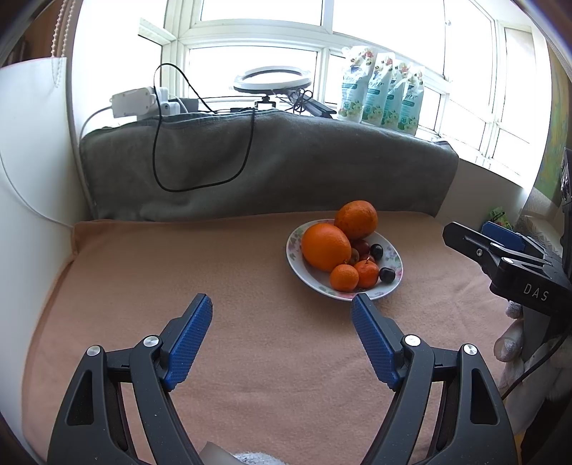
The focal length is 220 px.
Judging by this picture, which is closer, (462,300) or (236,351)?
(236,351)

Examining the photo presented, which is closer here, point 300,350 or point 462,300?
point 300,350

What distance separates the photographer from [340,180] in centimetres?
38.7

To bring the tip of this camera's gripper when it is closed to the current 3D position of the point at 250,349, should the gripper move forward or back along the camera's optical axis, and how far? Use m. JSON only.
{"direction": "forward", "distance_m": 0.087}

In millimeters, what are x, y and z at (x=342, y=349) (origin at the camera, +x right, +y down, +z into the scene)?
(68, 126, 218)

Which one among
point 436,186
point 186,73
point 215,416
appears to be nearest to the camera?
point 215,416

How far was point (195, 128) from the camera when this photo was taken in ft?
0.932

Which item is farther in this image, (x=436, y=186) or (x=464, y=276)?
(x=436, y=186)

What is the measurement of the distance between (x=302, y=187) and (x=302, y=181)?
0.013m

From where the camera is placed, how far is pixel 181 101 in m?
0.316

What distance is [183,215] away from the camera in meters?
0.363

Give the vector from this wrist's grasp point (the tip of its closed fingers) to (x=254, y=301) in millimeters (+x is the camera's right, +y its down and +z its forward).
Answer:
(-35, 46, 141)

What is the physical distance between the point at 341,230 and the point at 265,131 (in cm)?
19.6

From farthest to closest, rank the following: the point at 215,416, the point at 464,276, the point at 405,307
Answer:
the point at 464,276 → the point at 405,307 → the point at 215,416

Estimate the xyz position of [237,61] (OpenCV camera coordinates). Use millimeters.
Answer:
(-215, -856, 798)

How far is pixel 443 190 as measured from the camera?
43.7 cm

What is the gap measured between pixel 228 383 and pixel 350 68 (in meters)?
0.684

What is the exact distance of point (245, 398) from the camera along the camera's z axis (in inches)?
6.68

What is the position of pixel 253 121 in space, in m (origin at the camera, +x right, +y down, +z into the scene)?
(-0.045, -0.182, 0.310)

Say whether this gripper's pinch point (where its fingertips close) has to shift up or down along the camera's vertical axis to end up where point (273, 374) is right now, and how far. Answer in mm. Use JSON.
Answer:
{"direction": "down", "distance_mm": 105}

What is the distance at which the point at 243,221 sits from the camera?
15.61 inches

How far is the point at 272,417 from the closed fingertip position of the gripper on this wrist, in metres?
0.136

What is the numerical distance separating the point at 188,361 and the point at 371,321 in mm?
82

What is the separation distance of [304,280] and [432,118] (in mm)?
1517

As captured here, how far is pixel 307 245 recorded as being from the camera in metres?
0.295

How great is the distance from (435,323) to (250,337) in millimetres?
254

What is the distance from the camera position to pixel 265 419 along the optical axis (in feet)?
0.501
